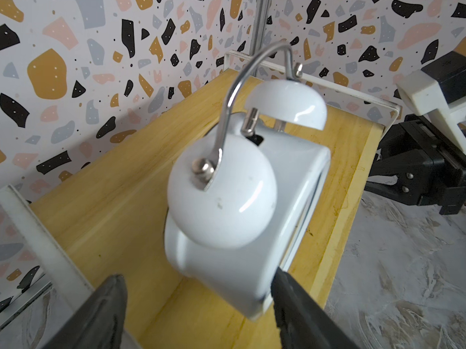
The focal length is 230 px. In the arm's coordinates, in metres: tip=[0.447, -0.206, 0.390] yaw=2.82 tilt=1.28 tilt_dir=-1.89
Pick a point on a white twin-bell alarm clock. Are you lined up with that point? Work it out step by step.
White twin-bell alarm clock: at (229, 208)
Going straight down, the gripper lands at: (199, 283)
Gap right in the picture ~ 0.008 m
Gap up in the picture ~ 0.001 m
Picture right, in the arm's axes = (cos(yaw), sin(yaw)) = (cos(2.82), sin(2.82)) = (-0.949, 0.316)
Picture up, in the arm's axes = (-sin(yaw), cos(yaw)) = (-0.316, -0.949)
Move = gap right * picture right + gap up * picture up = 0.008 * (-0.949, 0.316) + 0.001 * (-0.316, -0.949) = (-0.008, 0.002) m
Goal = tip + move = (0.447, -0.206) + (-0.008, 0.002) = (0.439, -0.204) m
Distance to move = sqrt((-0.008)**2 + 0.002**2) = 0.008 m
Lined up (within 0.02 m)? 0.008 < 0.02, so yes
